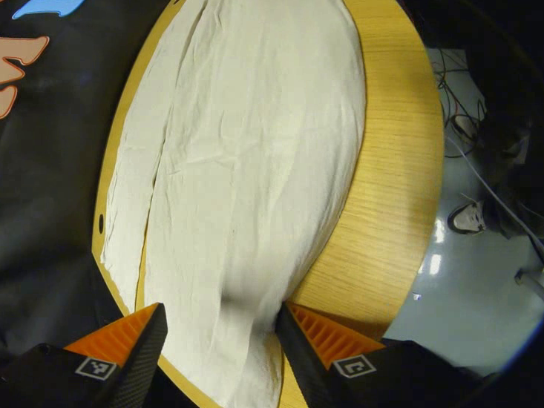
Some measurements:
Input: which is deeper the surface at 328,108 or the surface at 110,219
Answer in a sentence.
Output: From the camera's viewpoint, the farther of the surface at 328,108 and the surface at 110,219 is the surface at 110,219.
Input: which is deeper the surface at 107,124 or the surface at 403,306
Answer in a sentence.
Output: From the camera's viewpoint, the farther of the surface at 107,124 and the surface at 403,306 is the surface at 107,124.
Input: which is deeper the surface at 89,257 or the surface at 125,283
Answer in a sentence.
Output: From the camera's viewpoint, the farther of the surface at 89,257 and the surface at 125,283 is the surface at 89,257.
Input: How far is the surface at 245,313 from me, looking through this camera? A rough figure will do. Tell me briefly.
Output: The surface at 245,313 appears at a camera distance of 15cm.
